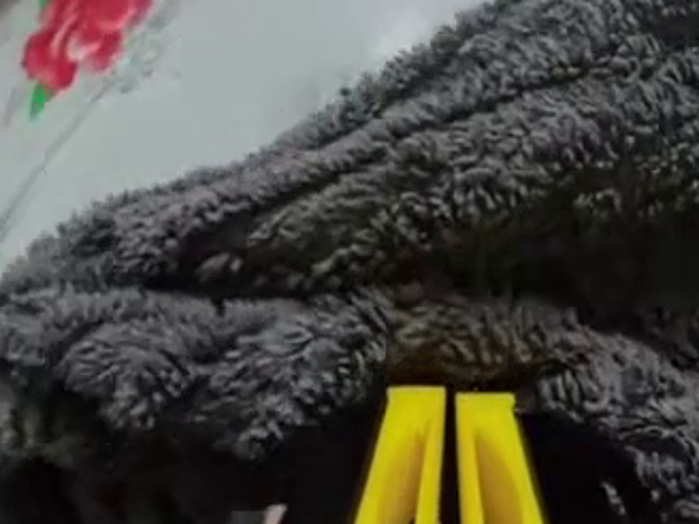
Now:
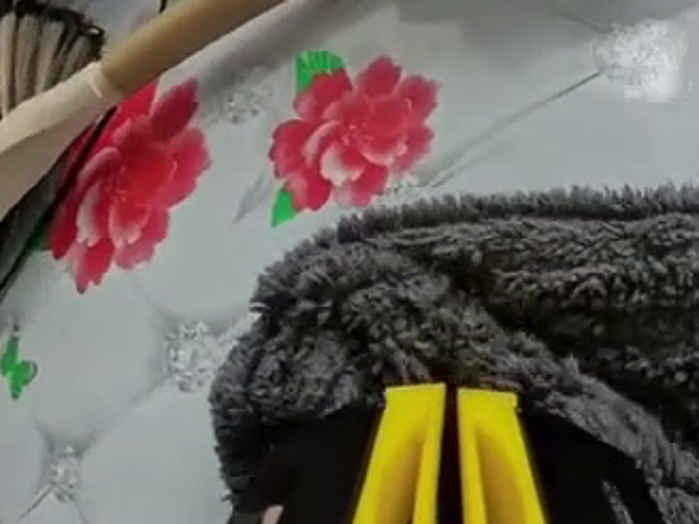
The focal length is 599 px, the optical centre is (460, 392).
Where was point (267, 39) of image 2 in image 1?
out of view
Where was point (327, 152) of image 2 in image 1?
[69, 41]
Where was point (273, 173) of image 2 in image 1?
[27, 77]
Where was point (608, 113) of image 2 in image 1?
out of view
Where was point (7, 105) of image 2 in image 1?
out of view
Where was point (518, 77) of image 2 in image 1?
out of view
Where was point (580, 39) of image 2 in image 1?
out of view
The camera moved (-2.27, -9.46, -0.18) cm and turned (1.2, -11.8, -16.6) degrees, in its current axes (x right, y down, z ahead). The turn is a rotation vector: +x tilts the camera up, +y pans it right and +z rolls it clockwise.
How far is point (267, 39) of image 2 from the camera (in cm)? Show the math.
In image 1: out of view, so can't triangulate
Depth ≈ 28.4 cm
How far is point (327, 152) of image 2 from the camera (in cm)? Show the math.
In image 1: (69, 41)
Lens distortion: too large to triangulate
Depth ≈ 26.0 cm
